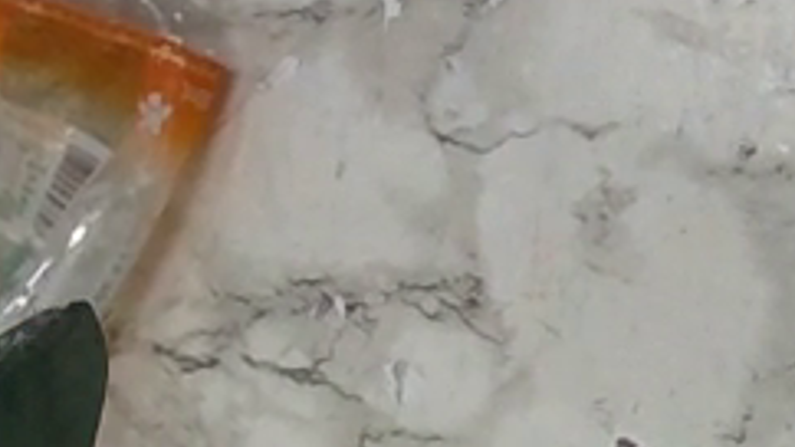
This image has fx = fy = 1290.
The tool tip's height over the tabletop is 11.3cm.
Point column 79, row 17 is 3.3cm above the tabletop.
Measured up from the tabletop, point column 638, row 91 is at 0.0cm.
